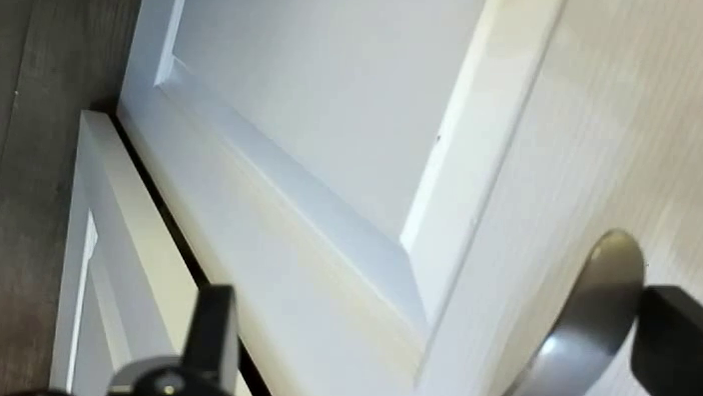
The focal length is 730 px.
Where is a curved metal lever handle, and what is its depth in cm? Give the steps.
Pixel: (574, 354)
Opposite edges: (538, 349), (590, 385)
Size in pixels = √((590 - 538)² + (385 - 349)²) = 63 px
Actual size ≈ 1.5 cm
Distance from the camera = focal length · actual size / size in pixels = 730 · 1.5 / 63 = 17.4 cm
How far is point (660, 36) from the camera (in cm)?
21.2
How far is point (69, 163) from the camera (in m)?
1.047
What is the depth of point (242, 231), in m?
0.509
